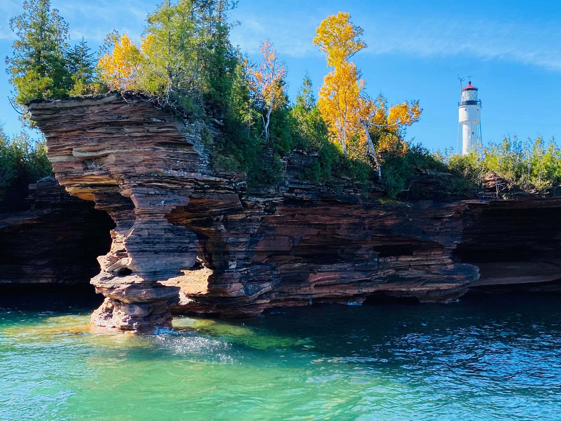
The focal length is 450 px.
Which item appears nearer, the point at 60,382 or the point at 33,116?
the point at 60,382

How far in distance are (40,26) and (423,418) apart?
2543 centimetres

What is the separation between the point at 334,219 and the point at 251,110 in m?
7.41

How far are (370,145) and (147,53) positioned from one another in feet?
43.9

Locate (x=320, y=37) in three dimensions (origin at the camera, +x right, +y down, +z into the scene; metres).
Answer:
(2.51, -10.78, 28.06)

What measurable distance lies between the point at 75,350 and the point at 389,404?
1051 cm

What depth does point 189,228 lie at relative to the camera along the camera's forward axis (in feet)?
69.5

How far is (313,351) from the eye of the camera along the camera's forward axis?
16.5 metres

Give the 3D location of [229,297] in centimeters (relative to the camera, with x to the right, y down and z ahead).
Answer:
(-235, 404, 2086)

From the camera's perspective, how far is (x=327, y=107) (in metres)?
27.9

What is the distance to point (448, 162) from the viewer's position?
28781 millimetres

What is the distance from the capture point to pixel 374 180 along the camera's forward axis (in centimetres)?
2558

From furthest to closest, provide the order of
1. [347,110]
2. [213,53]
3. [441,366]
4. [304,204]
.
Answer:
[347,110] > [304,204] > [213,53] > [441,366]

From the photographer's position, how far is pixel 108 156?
17.7 metres

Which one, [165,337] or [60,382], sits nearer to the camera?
[60,382]

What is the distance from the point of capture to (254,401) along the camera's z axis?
12.0m

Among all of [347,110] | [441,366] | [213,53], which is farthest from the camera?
[347,110]

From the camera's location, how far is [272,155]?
71.3 ft

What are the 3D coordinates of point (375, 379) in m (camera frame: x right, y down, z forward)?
(2.91, 5.18, 13.79)

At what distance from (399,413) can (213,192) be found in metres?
11.6

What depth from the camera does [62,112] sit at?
17.3 metres

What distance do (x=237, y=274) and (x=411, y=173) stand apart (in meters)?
12.6
